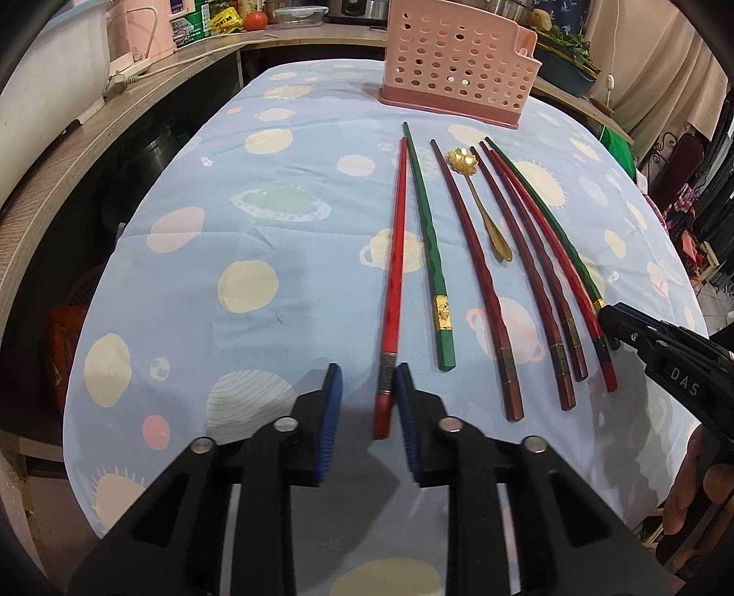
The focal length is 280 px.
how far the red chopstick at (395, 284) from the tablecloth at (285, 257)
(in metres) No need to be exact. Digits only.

0.06

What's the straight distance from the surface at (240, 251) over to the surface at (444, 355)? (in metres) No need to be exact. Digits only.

0.13

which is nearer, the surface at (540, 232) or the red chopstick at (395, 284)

red chopstick at (395, 284)

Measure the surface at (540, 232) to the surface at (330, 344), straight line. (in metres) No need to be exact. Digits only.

0.18

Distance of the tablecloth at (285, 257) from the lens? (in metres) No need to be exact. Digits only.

0.16

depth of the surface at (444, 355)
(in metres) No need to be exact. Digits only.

0.13

